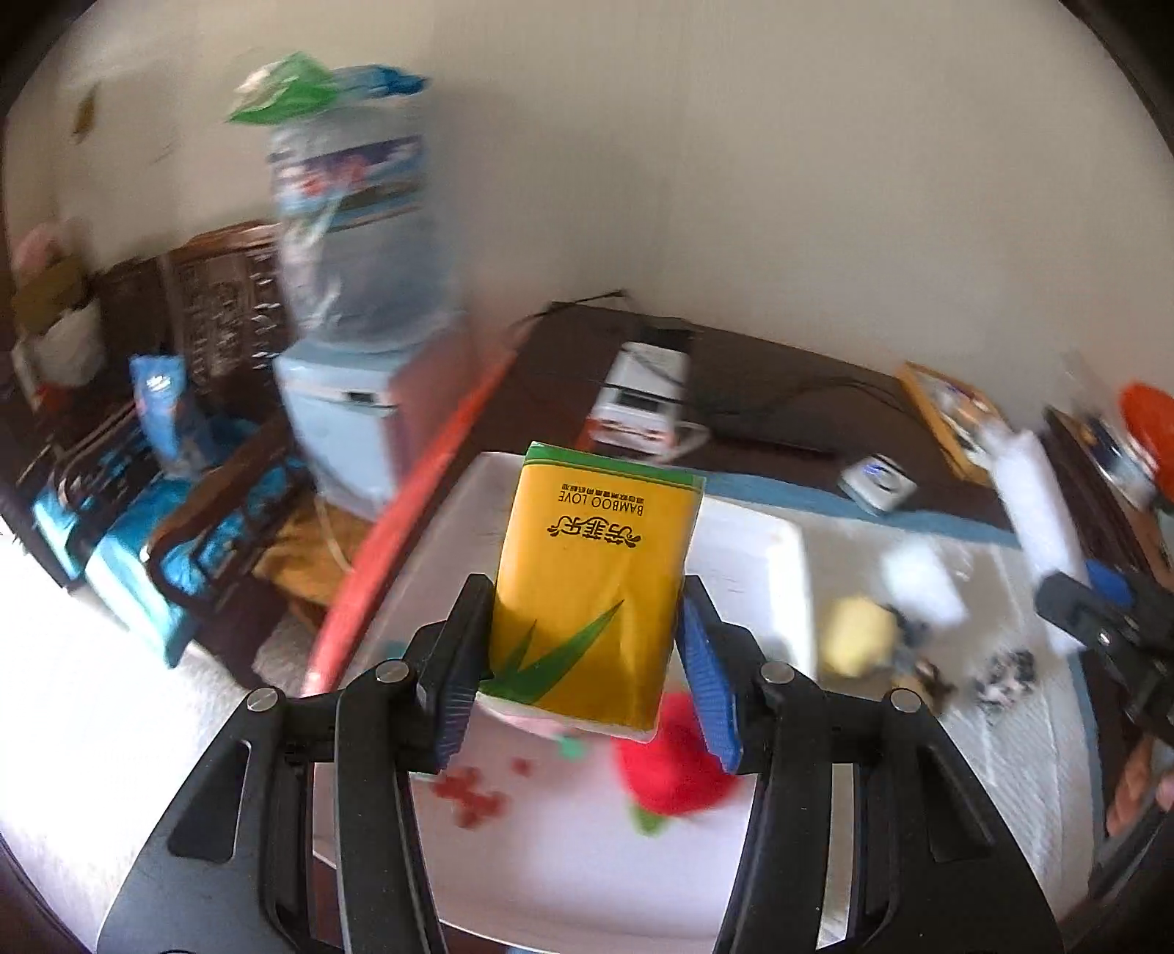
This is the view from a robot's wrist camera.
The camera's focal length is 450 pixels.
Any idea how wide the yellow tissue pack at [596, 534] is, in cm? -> My estimate is 4.4 centimetres.
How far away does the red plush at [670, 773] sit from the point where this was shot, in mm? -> 177 millimetres or so.
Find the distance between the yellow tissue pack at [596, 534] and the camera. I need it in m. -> Roughly 0.111 metres from the viewpoint.
